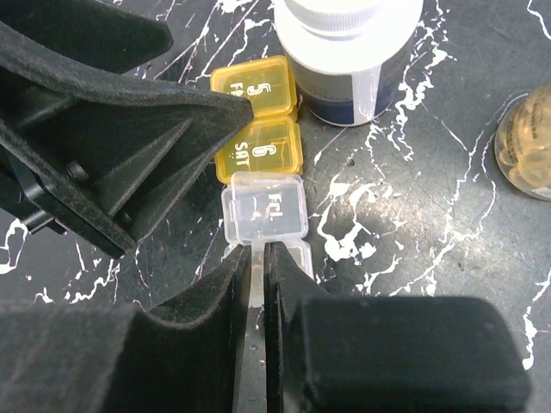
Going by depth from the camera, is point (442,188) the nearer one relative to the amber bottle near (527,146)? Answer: Nope
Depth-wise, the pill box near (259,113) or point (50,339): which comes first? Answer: point (50,339)
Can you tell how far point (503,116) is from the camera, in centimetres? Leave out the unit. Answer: 15.7
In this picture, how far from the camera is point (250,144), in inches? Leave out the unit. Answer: 6.3
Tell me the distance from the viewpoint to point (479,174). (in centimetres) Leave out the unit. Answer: 15.8
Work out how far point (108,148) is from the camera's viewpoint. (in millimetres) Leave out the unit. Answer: 113
